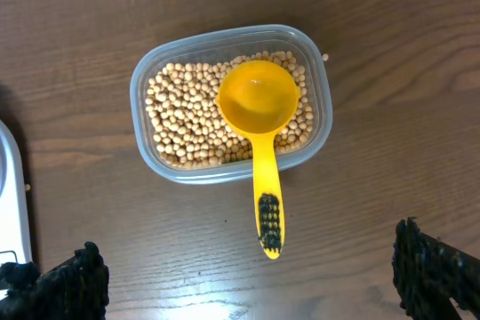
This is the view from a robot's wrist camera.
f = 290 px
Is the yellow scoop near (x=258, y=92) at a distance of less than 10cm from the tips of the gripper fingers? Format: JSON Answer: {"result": false}
